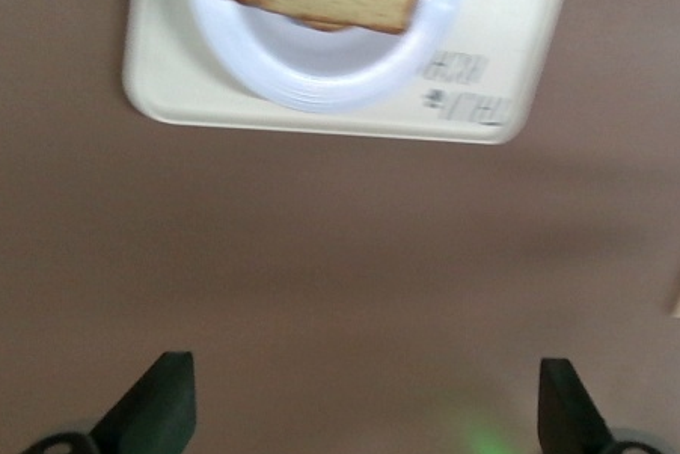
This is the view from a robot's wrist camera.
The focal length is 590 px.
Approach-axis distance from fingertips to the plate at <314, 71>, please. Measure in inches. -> 12.3 in
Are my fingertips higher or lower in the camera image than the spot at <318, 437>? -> Higher
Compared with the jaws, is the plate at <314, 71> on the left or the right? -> Left
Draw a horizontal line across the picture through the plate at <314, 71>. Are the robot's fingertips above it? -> No
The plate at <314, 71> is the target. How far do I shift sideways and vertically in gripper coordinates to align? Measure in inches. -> Left: 2.4 in, up: 4.3 in
